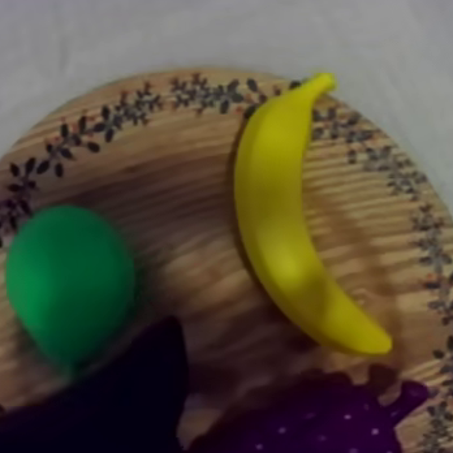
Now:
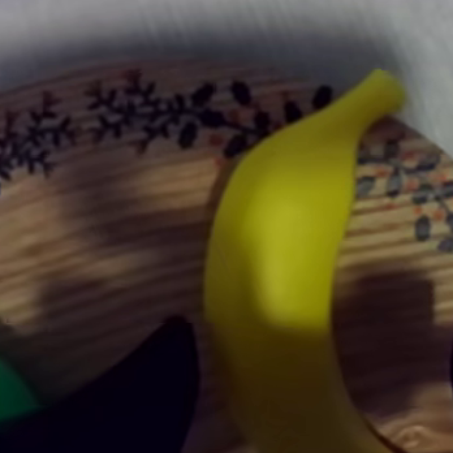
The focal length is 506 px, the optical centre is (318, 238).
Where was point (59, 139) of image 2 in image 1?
[152, 107]
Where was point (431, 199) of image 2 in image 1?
[355, 140]
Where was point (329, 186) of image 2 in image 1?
[297, 120]
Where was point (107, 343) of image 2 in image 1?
[171, 225]
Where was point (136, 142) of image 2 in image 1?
[196, 109]
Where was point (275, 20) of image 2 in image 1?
[267, 51]
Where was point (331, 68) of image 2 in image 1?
[298, 76]
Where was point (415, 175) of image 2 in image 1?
[346, 127]
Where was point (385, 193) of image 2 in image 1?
[329, 137]
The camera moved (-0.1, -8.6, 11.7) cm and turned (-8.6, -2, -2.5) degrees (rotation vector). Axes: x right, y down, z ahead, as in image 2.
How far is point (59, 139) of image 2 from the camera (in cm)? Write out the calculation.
Same point in image 1: (152, 107)
Lens distortion: too large to triangulate
Depth by eye ≈ 13.6 cm
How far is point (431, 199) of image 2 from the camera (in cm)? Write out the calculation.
Same point in image 1: (355, 140)
Lens distortion: small
With the camera's turn undone = (355, 140) rotated by (8.6, 2, 2.5) degrees = (381, 60)
Shift in y = 60 - 199 = -139 px
Pixels from centre = 60 - 238 = -178 px
Depth = (focal length * move down - pixels from centre * move ahead) / shift = (506 * (-8.6) - (-178) * 11.7) / (-139) = (-4351.6 - (-2082.6)) / (-139) = -2269 / (-139) = 16.3 cm
